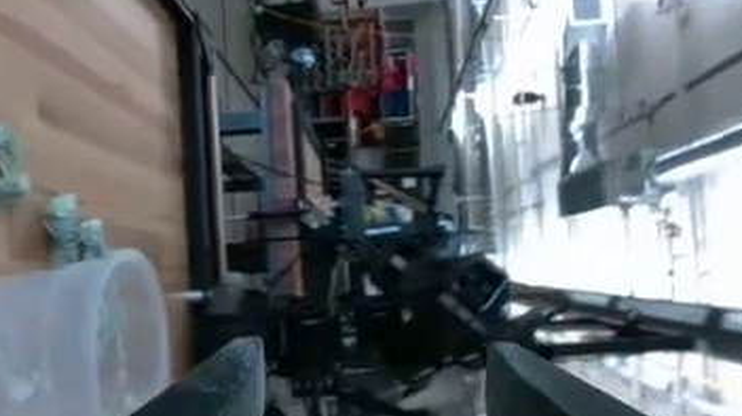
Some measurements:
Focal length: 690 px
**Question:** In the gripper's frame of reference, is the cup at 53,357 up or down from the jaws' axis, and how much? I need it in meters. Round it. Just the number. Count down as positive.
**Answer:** 0.09

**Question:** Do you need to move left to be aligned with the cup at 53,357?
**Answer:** yep

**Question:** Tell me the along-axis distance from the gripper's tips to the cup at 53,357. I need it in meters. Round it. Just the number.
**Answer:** 0.17

